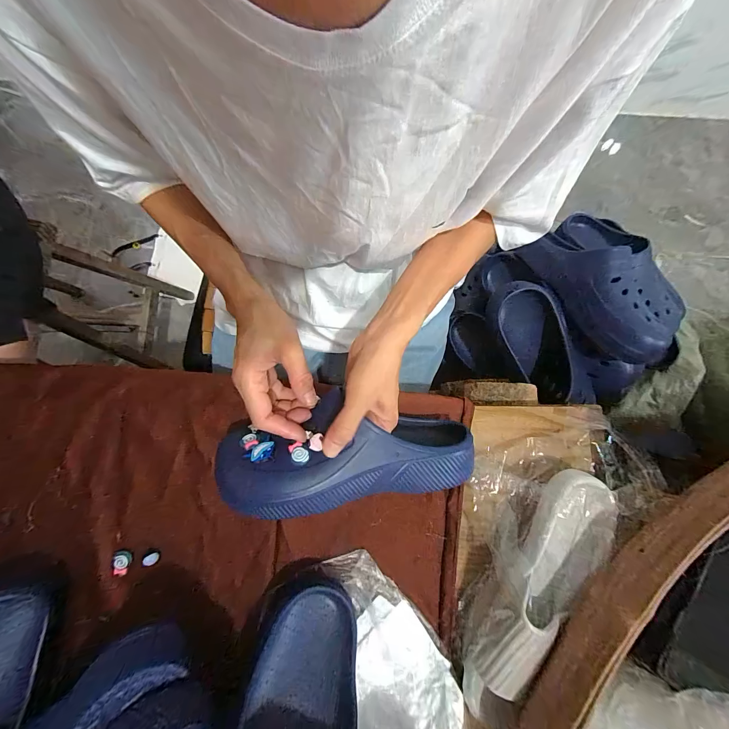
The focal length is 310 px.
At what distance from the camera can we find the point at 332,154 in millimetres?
212

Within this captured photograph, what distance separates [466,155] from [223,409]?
1.173ft

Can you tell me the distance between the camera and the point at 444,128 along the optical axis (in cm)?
19.8

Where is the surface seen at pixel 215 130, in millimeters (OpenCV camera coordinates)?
(-103, -160, 215)

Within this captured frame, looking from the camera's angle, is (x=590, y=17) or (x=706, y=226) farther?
(x=706, y=226)

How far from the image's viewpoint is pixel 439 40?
15.4 cm

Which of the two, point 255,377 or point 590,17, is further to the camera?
point 255,377

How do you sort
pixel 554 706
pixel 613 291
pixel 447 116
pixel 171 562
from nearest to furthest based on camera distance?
pixel 447 116
pixel 554 706
pixel 171 562
pixel 613 291

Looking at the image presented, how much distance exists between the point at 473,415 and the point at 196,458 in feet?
1.120

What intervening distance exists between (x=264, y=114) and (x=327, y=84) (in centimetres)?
4.9

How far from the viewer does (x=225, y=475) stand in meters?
0.306

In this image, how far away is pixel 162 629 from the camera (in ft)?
0.909

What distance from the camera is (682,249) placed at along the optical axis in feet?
4.142

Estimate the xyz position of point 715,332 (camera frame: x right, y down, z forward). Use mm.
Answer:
(1215, -112, 1085)

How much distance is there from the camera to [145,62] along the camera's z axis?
18.3 centimetres

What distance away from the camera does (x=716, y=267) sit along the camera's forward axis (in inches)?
50.47

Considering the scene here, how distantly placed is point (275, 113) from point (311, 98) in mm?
28

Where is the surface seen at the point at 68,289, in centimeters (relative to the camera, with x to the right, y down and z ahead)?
(-94.1, -24.0, 99.7)

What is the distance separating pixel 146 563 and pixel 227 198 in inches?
15.31

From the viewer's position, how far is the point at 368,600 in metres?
0.351

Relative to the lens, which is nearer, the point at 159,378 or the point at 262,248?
the point at 262,248

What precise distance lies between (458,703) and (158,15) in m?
0.578

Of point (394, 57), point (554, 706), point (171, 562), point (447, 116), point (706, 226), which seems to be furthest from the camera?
point (706, 226)
